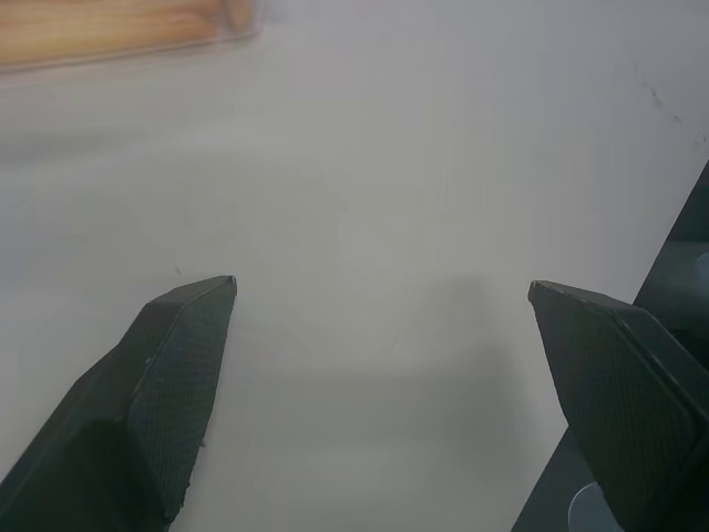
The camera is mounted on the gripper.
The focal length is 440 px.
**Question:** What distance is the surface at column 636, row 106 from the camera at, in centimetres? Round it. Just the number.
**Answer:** 17

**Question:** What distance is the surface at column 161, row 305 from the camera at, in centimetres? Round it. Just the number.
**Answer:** 7

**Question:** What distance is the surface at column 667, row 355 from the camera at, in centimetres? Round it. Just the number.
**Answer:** 6

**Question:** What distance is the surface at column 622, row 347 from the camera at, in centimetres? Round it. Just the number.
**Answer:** 7

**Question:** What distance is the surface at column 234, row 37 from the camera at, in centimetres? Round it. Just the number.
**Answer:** 15

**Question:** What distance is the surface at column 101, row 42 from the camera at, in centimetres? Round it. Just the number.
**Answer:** 14

